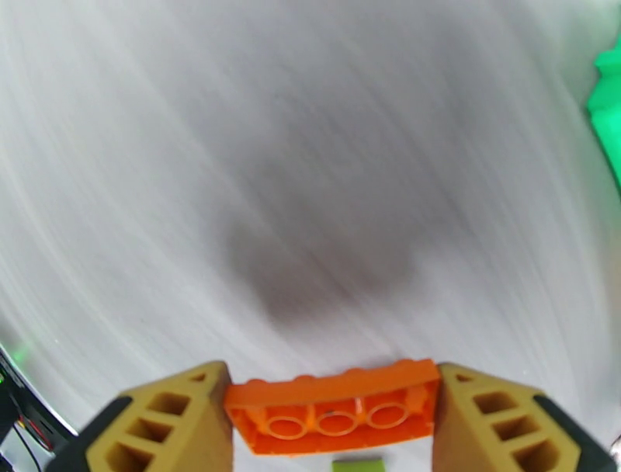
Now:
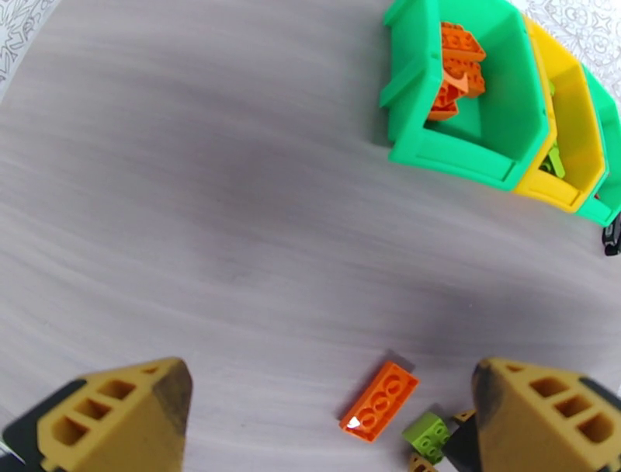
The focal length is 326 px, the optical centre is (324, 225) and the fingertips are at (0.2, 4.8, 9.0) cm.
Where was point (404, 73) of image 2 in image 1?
out of view
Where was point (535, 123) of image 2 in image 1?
out of view
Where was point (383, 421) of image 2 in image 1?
[317, 443]
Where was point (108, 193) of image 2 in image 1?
out of view
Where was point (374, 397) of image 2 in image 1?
[329, 404]
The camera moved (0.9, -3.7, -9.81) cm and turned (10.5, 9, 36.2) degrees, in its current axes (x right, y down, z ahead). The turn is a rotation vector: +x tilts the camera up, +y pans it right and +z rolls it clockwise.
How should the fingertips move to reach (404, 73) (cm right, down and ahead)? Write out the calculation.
Match in image 1: out of view, so can't triangulate
Depth by eye ≈ 20.7 cm
Right of the camera ≈ 5.6 cm
Down from the camera ≈ -10.8 cm
From the fingertips = (right, down, depth) - fingertips = (5.6, -10.8, 20.7) - (0.2, 4.8, 9.0) = (5.4, -15.6, 11.7) cm
Between the fingers? no
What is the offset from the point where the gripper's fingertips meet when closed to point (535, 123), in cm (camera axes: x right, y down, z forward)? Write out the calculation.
Match in image 1: out of view, so can't triangulate
Depth by eye ≈ 20.8 cm
Right of the camera ≈ 17.0 cm
Down from the camera ≈ -8.2 cm
From the fingertips = (right, down, depth) - fingertips = (17.0, -8.2, 20.8) - (0.2, 4.8, 9.0) = (16.8, -13.0, 11.8) cm
Between the fingers? no
